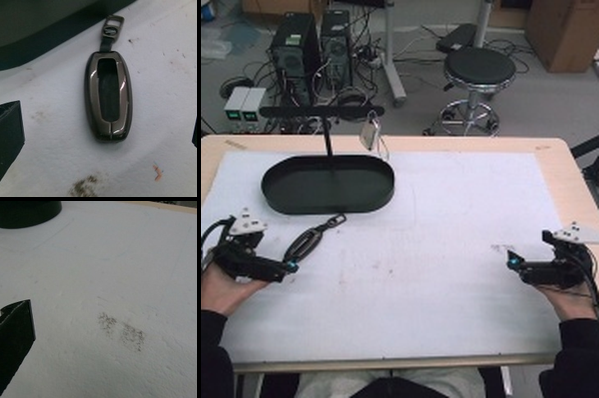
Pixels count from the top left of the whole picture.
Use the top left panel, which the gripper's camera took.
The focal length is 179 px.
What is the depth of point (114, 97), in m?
0.152
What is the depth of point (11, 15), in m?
0.228
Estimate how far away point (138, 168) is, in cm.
13.8
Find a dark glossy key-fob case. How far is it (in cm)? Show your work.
Pixel: (107, 96)
Endpoints: (85, 97), (130, 95)
Apparent size = √((130 - 85)² + (97 - 95)²) = 45 px
True size ≈ 3.8 cm
Distance = focal length · true size / apparent size = 179 · 3.8 / 45 = 15.1 cm
